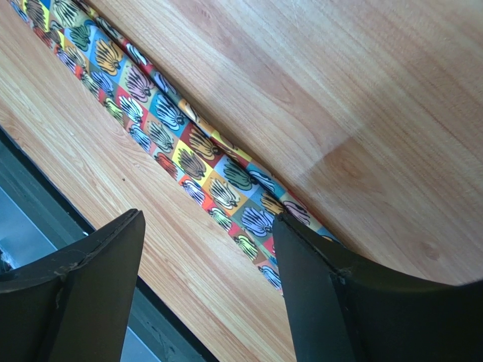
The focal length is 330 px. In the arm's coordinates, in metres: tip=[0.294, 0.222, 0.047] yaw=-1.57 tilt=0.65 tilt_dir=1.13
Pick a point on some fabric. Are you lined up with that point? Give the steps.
Fabric: pixel (233, 187)
Going straight down, the gripper lands at: (234, 190)
Gap right in the image ~ 0.000 m
Gap up in the image ~ 0.001 m
Image right, in the arm's axes = (cos(yaw), sin(yaw)) = (cos(-1.57), sin(-1.57)) = (0.001, -1.000)
Image up, in the arm's axes = (-sin(yaw), cos(yaw)) = (1.000, 0.001)
Move = gap right * image right + gap up * image up = 0.000 * (0.001, -1.000) + 0.001 * (1.000, 0.001) = (0.001, 0.000) m
Target = tip + move = (0.294, 0.222) + (0.001, 0.000) = (0.295, 0.222) m
Distance to move = sqrt(0.001**2 + 0.000**2) = 0.001 m
Lined up (within 0.02 m)? 0.001 < 0.02, so yes
